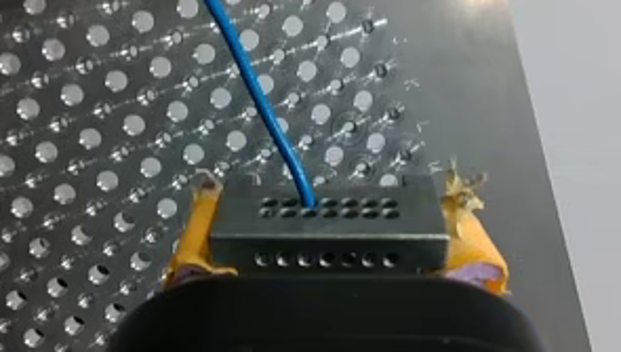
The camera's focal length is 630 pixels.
Is the spot at (365, 176) more distant from the camera than 6in? Answer: Yes
Is the spot at (594, 125) more distant from the camera than 30in? Answer: No
Is the spot at (531, 188) more distant from the camera than 6in? Answer: Yes
Is the spot at (3, 49) more distant from the camera than 4.5in? Answer: Yes
